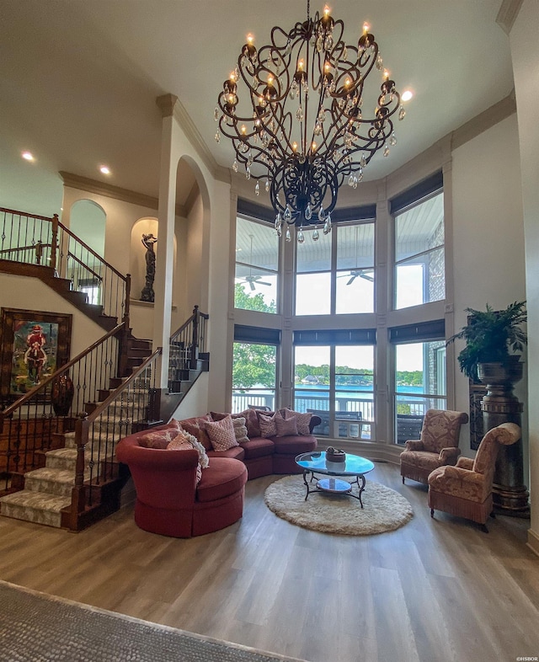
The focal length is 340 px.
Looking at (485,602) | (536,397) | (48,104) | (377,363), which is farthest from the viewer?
(377,363)

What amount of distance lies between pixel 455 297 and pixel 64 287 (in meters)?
6.52

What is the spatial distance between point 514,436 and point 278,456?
3164 millimetres

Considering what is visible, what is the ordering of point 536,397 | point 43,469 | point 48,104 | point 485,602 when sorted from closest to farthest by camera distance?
point 485,602 < point 536,397 < point 43,469 < point 48,104

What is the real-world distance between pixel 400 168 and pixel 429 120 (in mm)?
1280

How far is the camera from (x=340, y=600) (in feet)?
7.89

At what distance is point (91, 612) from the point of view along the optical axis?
87.4 inches

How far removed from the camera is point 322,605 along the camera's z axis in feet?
7.75

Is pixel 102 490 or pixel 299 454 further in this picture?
pixel 299 454

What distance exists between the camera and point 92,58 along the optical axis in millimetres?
4273

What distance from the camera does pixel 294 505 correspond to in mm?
4035

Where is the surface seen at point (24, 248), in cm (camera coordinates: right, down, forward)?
(-414, -139, 571)

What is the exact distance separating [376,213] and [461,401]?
402 centimetres

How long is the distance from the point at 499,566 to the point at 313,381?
4598 millimetres

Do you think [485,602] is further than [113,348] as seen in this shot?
No

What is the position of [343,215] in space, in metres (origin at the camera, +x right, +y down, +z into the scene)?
(1.59, -2.50, 7.30)

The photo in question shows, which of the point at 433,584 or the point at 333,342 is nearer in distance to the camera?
the point at 433,584

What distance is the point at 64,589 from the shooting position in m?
2.44

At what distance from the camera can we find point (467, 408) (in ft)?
16.7

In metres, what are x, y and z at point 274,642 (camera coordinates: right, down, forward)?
(0.03, 1.86, 2.02)

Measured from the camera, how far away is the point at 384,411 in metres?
6.55

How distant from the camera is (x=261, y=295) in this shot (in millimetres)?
7324

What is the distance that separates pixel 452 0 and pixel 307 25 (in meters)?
1.83
